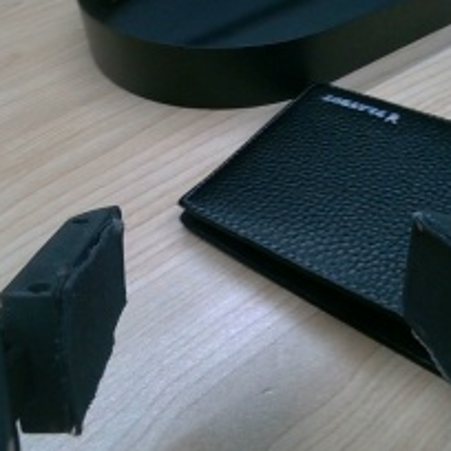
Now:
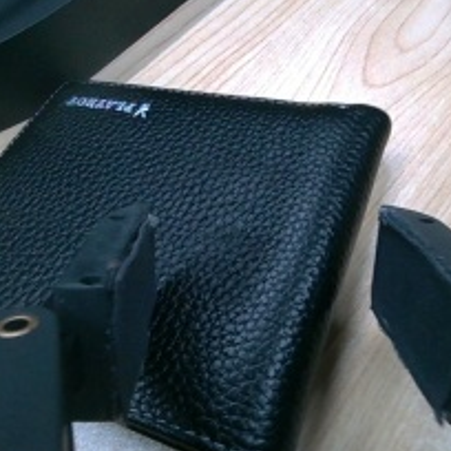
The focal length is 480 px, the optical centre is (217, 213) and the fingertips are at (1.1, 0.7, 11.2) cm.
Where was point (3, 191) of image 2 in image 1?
[280, 148]
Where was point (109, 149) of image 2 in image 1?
[368, 139]
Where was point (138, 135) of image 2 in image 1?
[391, 135]
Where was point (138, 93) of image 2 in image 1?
[385, 105]
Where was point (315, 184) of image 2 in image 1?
out of view
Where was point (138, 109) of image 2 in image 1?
[388, 116]
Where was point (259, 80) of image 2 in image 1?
out of view
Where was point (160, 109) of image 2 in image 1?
[407, 120]
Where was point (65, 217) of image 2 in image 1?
[338, 177]
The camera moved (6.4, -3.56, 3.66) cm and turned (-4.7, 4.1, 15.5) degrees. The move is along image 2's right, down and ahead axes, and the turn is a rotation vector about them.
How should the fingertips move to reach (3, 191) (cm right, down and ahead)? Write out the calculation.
Same point in image 1: (280, 148)
Lens distortion: small
Without the rotation = (280, 148) rotated by (4.7, -4.1, -15.5) degrees = (221, 98)
Shift in x = 221 - 3 = 218 px
Pixels from centre = 221 - 217 = 4 px
Depth = (focal length * move right - pixels from centre * move ahead) / shift = (480 * 6.4 - 4 * 3.66) / 218 = (3072 - 14.64) / 218 = 3057.36 / 218 = 14.0 cm
Right of the camera = (x - centre x) * depth / focal length = (3 - 217) * 14.0 / 480 = -6.2 cm
Down from the camera = (y - centre y) * depth / focal length = (191 - 213) * 14.0 / 480 = -0.6 cm
From the fingertips = (right, down, depth) - fingertips = (-6.2, -0.6, 14.0) - (1.1, 0.7, 11.2) = (-7.3, -1.3, 2.8) cm
Between the fingers? no
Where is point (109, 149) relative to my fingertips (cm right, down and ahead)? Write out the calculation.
Same point in image 1: (368, 139)
Lens distortion: small
Without the rotation = (368, 139) rotated by (4.7, -4.1, -15.5) degrees = (304, 67)
Shift in x = 304 - 109 = 195 px
Pixels from centre = 304 - 217 = 87 px
Depth = (focal length * move right - pixels from centre * move ahead) / shift = (480 * 6.4 - 87 * 3.66) / 195 = (3072 - 318.42) / 195 = 2753.58 / 195 = 14.1 cm
Right of the camera = (x - centre x) * depth / focal length = (109 - 217) * 14.1 / 480 = -3.2 cm
Down from the camera = (y - centre y) * depth / focal length = (149 - 213) * 14.1 / 480 = -1.9 cm
From the fingertips = (right, down, depth) - fingertips = (-3.2, -1.9, 14.1) - (1.1, 0.7, 11.2) = (-4.3, -2.6, 2.9) cm
Between the fingers? no
